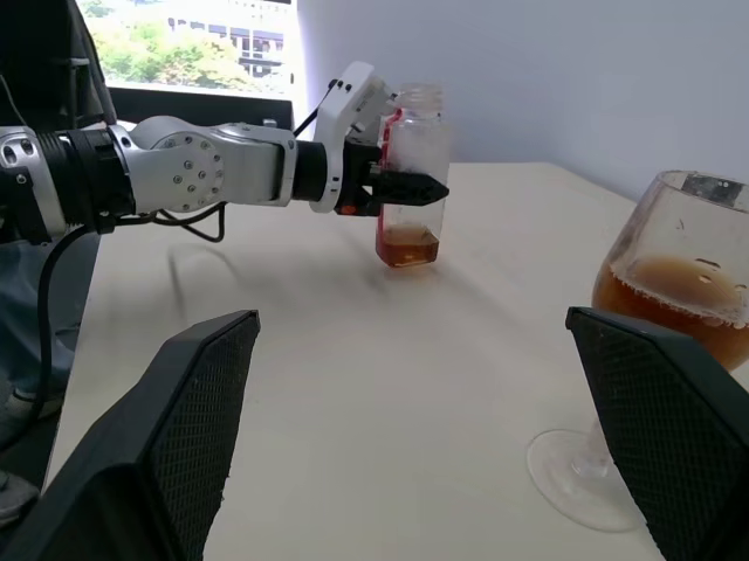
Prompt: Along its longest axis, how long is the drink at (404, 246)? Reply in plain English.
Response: Roughly 6.1 cm.

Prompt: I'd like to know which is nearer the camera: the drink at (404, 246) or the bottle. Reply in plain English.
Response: The bottle.

